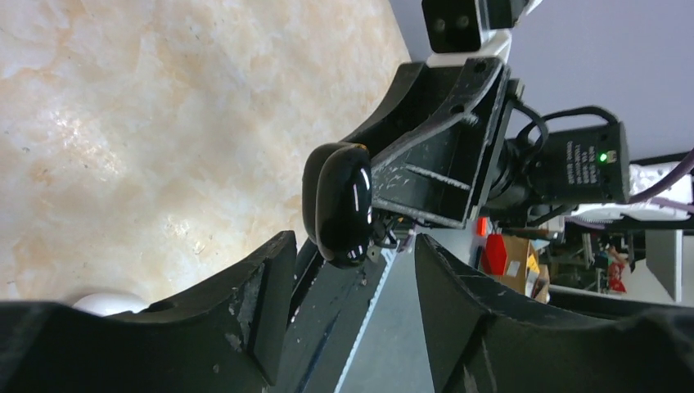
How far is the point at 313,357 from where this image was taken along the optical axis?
0.40 m

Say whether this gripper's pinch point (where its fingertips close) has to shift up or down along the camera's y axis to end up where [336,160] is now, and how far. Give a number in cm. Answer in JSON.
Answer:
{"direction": "up", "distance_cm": 3.4}

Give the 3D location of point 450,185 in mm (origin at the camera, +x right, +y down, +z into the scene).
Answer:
(56, -6, 204)

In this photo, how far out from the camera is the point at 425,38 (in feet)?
2.17

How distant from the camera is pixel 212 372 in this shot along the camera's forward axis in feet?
0.21

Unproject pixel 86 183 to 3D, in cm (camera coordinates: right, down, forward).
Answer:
(-17.6, -0.8, 23.2)

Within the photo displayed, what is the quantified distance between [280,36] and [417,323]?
19.33 inches

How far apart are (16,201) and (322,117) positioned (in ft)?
0.96

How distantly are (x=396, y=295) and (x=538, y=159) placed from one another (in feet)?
1.16

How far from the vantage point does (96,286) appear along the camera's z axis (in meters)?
0.23

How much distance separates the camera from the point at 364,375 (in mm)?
474

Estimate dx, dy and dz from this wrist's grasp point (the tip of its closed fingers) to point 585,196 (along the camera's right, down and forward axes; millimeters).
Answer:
(161, -20, 93)

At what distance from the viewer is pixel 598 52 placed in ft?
1.82

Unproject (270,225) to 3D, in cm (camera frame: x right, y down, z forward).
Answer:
(-8.3, 2.9, 35.8)

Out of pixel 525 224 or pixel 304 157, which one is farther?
pixel 304 157

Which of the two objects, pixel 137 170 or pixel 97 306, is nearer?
pixel 97 306

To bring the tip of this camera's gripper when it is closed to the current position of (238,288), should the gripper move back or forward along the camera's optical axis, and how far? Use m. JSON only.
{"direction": "back", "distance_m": 0.063}

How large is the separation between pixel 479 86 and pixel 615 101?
0.56 m

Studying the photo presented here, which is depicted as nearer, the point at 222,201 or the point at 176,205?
the point at 176,205

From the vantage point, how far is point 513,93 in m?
0.21

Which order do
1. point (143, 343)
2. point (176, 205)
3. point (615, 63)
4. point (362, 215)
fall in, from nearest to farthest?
point (143, 343)
point (362, 215)
point (176, 205)
point (615, 63)

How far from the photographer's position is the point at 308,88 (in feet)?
1.34

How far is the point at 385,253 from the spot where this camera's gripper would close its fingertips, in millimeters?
389

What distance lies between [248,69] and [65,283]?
229 mm

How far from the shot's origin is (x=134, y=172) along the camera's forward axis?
25.6cm

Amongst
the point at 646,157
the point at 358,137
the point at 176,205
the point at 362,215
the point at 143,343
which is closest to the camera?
the point at 143,343

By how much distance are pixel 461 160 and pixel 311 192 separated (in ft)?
0.32
